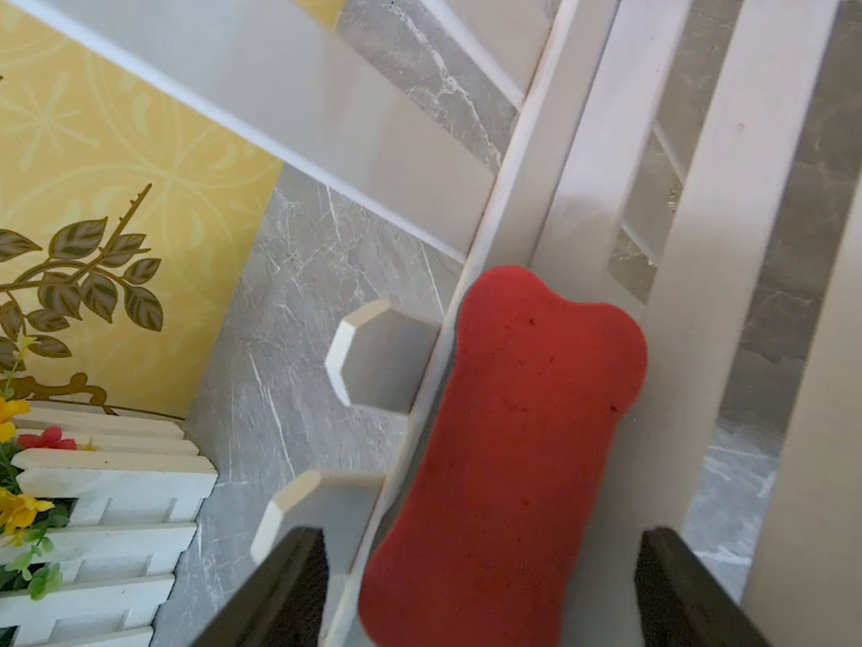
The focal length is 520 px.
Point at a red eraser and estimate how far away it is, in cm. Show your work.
Position in the image: (473, 560)
Endpoints: (425, 452), (589, 512)
Apparent size = √((589 − 425)² + (512 − 452)²) = 175 px
Actual size ≈ 3.3 cm
Depth = focal length × actual size / apparent size = 520 × 3.3 / 175 = 9.8 cm
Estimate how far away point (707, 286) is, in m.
0.111
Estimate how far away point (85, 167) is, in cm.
40.9
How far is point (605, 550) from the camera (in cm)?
10.6
